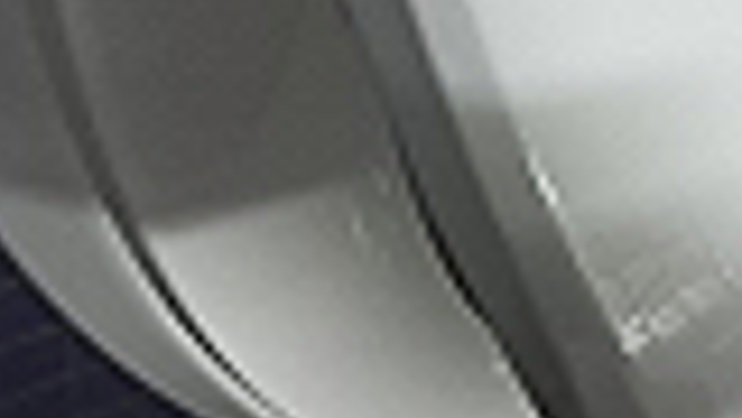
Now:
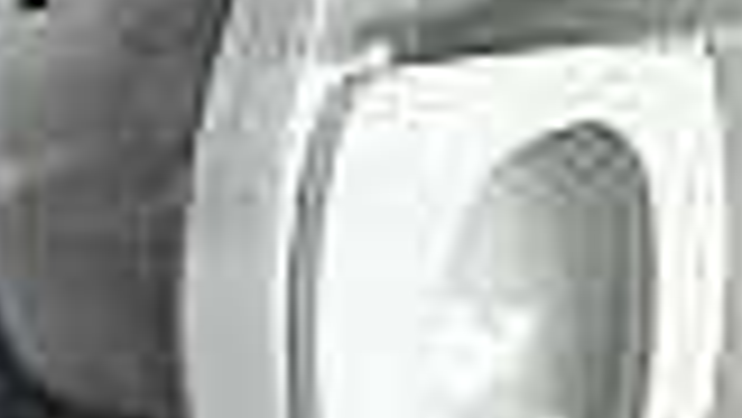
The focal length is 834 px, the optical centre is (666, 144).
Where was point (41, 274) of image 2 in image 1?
out of view
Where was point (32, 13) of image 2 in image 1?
out of view
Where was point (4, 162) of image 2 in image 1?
out of view
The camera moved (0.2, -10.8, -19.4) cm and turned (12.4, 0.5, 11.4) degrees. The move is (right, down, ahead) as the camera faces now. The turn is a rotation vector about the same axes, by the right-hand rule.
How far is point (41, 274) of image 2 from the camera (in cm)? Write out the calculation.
In image 1: out of view, so can't triangulate
Depth by eye ≈ 58.0 cm
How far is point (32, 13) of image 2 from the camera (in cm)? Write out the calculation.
In image 1: out of view, so can't triangulate
Depth by eye ≈ 57.0 cm
